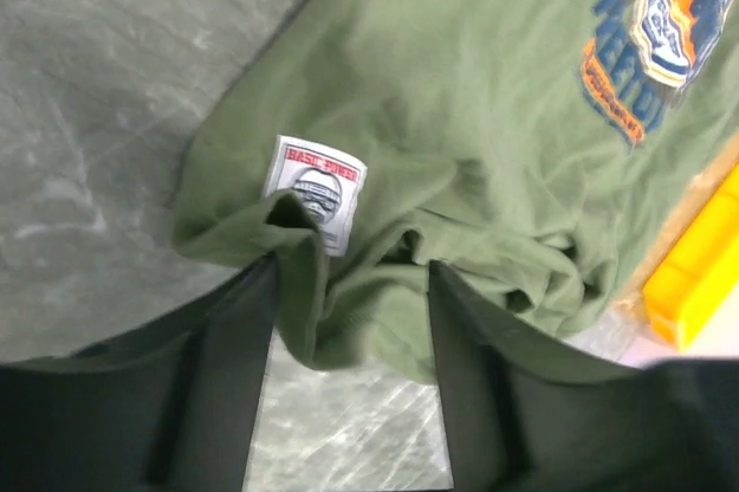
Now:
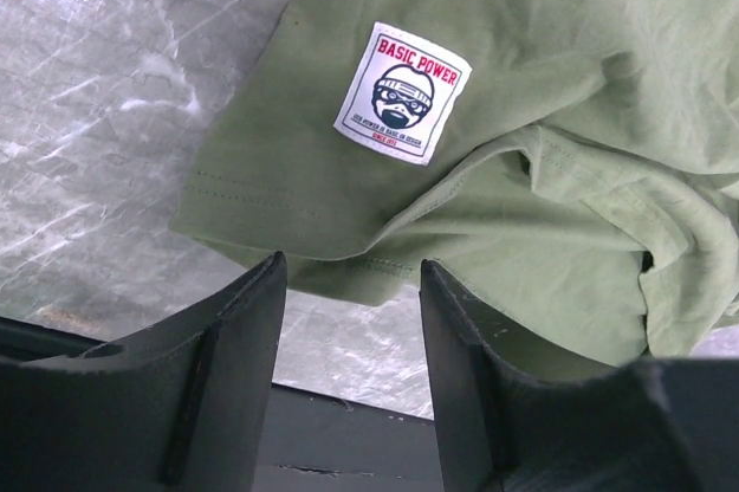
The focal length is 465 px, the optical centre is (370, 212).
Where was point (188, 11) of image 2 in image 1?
[100, 138]
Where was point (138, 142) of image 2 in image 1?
[34, 268]
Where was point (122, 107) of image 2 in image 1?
[17, 234]
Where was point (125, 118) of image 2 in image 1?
[21, 246]
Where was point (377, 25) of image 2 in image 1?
[283, 138]
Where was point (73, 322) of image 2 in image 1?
out of view
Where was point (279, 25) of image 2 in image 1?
[191, 145]
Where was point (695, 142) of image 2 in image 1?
[528, 215]
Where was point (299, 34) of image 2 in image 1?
[210, 152]
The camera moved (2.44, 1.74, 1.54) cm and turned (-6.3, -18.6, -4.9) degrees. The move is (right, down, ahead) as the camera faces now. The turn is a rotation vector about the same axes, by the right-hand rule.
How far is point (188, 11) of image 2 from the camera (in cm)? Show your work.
Same point in image 1: (100, 138)
Lens distortion: small
With the camera's turn undone = (100, 138) rotated by (6.3, 18.6, 4.9) degrees = (279, 81)
Parallax in x = 279 − 188 = 91 px
Pixels from centre = 279 − 370 = -91 px
Depth = (focal length × move right − pixels from centre × move ahead) ÷ parallax = (465 × 2.44 − (-91) × 1.54) ÷ 91 = (1134.6 − (-140.14)) ÷ 91 = 1274.74 ÷ 91 = 14.0 cm
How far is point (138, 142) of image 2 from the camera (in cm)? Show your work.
Same point in image 1: (34, 268)
Lens distortion: small
With the camera's turn undone = (34, 268) rotated by (6.3, 18.6, 4.9) degrees = (225, 193)
Parallax in x = 225 − 138 = 87 px
Pixels from centre = 225 − 370 = -145 px
Depth = (focal length × move right − pixels from centre × move ahead) ÷ parallax = (465 × 2.44 − (-145) × 1.54) ÷ 87 = (1134.6 − (-223.3)) ÷ 87 = 1357.9 ÷ 87 = 15.6 cm
